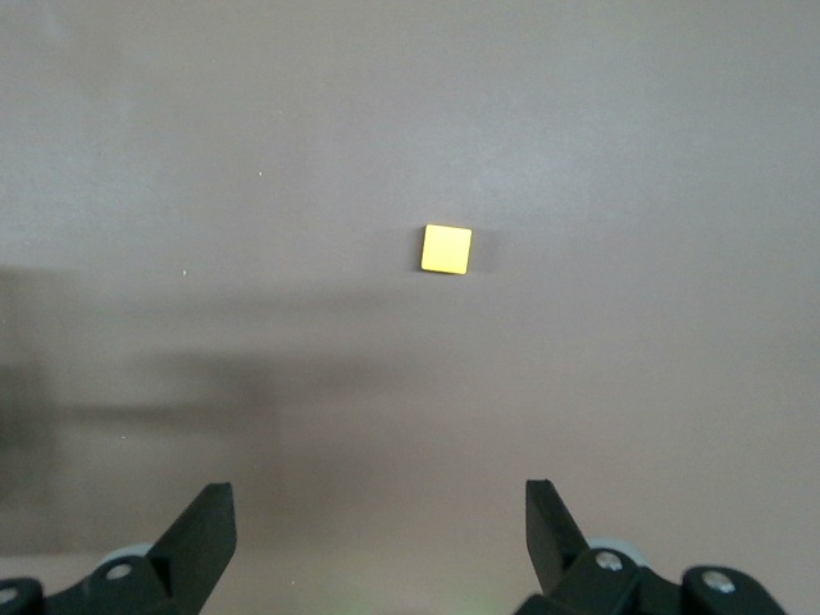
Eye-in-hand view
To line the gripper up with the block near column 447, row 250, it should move 5.3 cm right and 8.0 cm up.
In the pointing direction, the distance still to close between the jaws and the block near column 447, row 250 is 40.3 cm.
